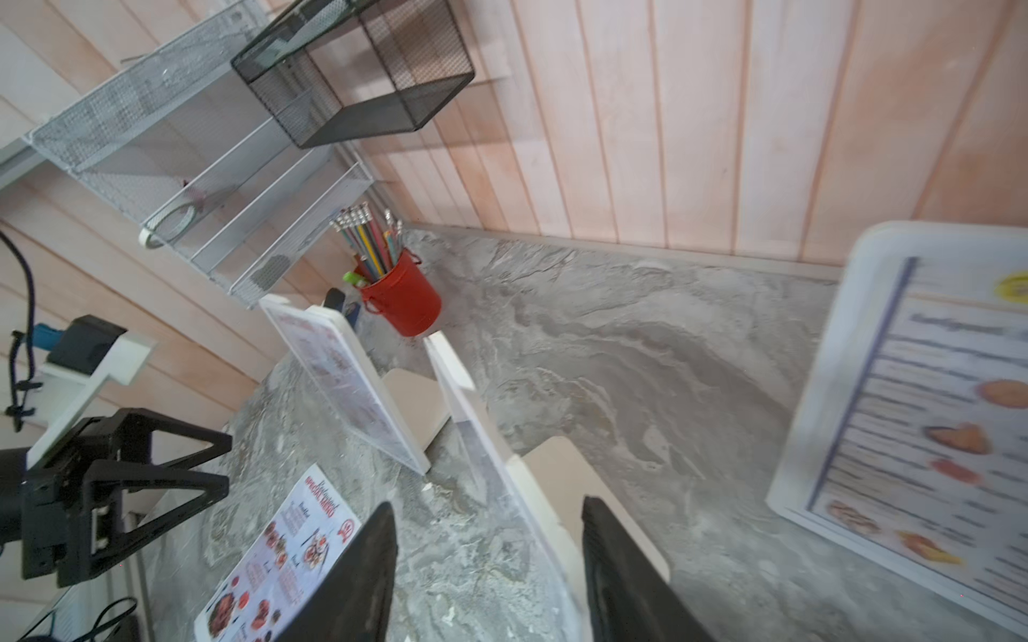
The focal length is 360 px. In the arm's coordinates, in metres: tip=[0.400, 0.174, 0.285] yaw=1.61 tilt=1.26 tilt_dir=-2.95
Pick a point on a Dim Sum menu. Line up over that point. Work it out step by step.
Dim Sum menu: pixel (918, 417)
Where the gripper would land: (642, 630)
Gap right in the picture ≈ 0.174 m
Gap up in the picture ≈ 0.067 m
Picture right, in the arm's axes = (cos(yaw), sin(yaw)) = (cos(1.61), sin(1.61)) = (-0.039, 0.999)
Picture up, in the arm's axes = (-sin(yaw), cos(yaw)) = (-0.999, -0.039)
Move = gap right × picture right + gap up × picture up = 0.174 × (-0.039, 0.999) + 0.067 × (-0.999, -0.039) = (-0.074, 0.171) m
Target = tip + move = (0.400, 0.174) + (-0.074, 0.171) = (0.326, 0.345) m
Distance to move = √((-0.074)² + 0.171²) = 0.186 m
Lined up already (within 0.02 m)? 0.186 ≥ 0.02, so no
